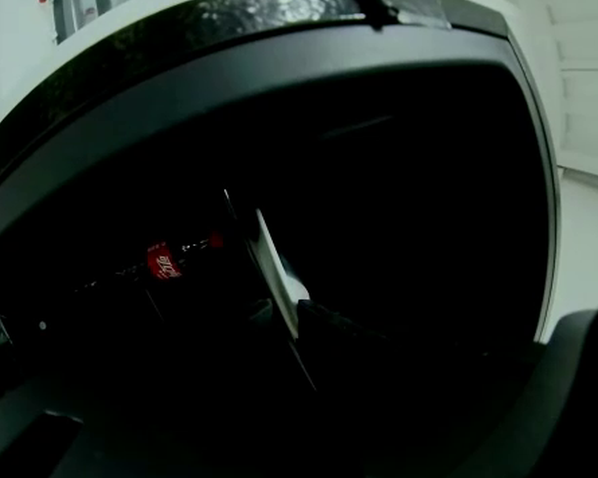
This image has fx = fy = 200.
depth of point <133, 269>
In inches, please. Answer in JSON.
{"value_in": 8.3}
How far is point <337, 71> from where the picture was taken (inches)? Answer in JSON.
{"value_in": 1.4}
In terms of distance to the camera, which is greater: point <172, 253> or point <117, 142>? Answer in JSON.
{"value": "point <172, 253>"}
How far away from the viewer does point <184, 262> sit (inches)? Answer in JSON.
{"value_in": 8.8}
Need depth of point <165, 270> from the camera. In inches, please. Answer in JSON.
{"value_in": 8.2}
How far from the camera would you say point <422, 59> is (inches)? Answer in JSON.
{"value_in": 1.5}
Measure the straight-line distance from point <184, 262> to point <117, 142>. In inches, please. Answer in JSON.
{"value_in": 8.8}
